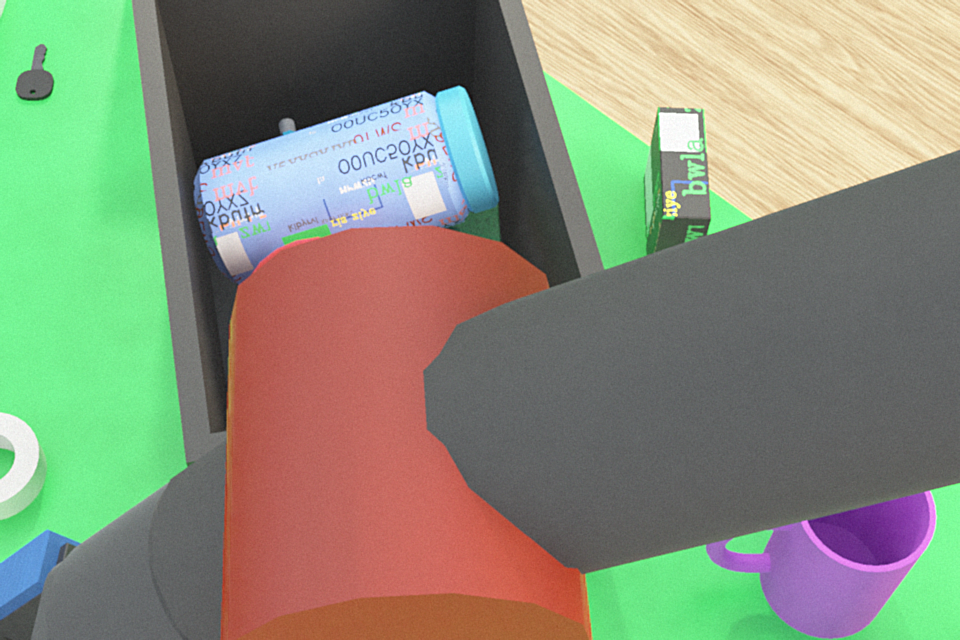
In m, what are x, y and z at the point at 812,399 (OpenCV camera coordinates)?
(0.075, 0.018, 0.323)

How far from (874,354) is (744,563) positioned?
1.473ft

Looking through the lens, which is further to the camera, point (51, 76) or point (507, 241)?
point (51, 76)

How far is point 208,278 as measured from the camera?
0.824 meters

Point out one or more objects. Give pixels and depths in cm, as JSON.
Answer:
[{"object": "mug", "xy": [829, 580], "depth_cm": 69.5}, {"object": "key", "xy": [35, 78], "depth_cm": 93.6}]

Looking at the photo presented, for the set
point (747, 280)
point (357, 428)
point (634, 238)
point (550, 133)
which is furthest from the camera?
point (634, 238)

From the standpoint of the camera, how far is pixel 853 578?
68.5 centimetres

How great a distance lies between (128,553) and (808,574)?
38.3 centimetres

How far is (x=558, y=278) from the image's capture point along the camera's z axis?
0.722m

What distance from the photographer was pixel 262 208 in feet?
2.336

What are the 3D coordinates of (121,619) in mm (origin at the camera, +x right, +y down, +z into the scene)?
(-108, 90, 435)

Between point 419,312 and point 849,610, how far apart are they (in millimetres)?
418

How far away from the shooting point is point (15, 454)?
778 mm

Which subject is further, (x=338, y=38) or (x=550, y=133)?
(x=338, y=38)

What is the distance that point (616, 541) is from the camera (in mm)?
360

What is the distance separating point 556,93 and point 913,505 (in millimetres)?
373

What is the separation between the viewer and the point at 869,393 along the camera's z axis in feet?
1.044

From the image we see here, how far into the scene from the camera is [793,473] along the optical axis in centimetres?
33.3
